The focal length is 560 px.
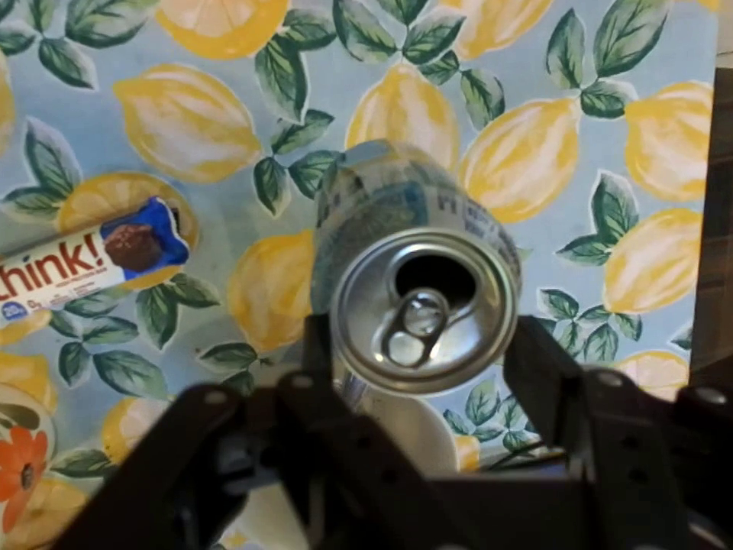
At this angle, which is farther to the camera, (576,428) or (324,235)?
(324,235)

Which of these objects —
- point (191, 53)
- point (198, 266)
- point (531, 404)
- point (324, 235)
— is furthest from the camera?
point (198, 266)

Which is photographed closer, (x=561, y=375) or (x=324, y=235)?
(x=561, y=375)

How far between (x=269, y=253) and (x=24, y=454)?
0.636ft

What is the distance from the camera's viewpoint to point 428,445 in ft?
1.224

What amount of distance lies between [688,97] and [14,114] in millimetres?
388

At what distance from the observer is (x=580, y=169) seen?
0.355 metres

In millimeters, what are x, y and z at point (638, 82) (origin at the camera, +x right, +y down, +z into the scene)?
(157, -112, 340)

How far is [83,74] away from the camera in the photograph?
11.56 inches

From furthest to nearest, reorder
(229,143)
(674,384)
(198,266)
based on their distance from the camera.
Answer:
(674,384)
(198,266)
(229,143)

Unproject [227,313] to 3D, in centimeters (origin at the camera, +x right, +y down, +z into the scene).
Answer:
(-9.1, 2.5, 35.9)

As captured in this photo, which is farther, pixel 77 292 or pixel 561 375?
pixel 77 292

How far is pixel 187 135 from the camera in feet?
1.030

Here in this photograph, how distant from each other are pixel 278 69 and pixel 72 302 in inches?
7.59

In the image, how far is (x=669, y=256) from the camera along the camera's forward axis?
38.6 centimetres

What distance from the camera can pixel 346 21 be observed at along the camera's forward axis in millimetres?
304

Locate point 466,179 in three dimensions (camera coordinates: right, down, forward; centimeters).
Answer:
(6.1, -5.9, 34.8)

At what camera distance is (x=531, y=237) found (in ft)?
1.208

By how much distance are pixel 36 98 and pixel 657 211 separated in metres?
0.378

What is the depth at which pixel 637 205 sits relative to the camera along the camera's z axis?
37.0 centimetres

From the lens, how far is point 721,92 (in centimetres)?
67.0

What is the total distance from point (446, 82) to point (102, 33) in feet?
0.622

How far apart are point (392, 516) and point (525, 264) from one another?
31.8 cm
